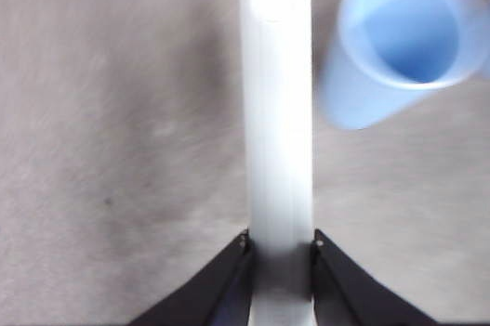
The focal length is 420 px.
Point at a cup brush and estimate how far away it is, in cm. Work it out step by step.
Location: (274, 102)
Edges: (247, 159), (312, 158)
Size in pixels = sqrt((312 - 247)^2 + (159 - 158)^2) = 65 px
Real size: about 1.8 cm
Depth = focal length * real size / size in pixels = 420 * 1.8 / 65 = 11.6 cm
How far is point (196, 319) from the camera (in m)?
0.081
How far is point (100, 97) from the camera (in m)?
0.319
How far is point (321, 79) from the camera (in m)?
0.353
